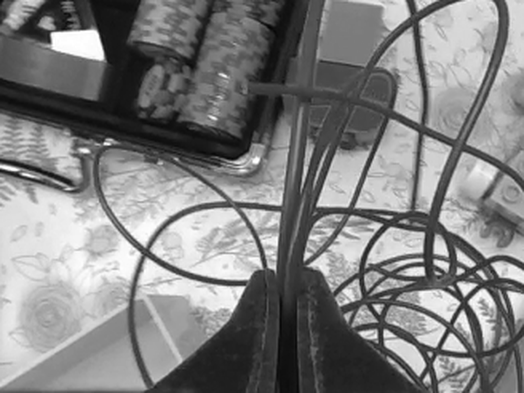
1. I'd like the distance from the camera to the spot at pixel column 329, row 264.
14.7 in.
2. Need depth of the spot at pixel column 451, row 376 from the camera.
13.9 in.
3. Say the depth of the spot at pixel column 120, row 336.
14.1 in.
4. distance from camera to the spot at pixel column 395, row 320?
14.3 in.
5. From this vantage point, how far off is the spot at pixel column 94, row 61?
15.0 in.
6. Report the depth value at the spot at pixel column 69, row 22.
15.9 in.
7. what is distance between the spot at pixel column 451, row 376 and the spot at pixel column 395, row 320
1.7 in.
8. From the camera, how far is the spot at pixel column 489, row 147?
14.6 in.
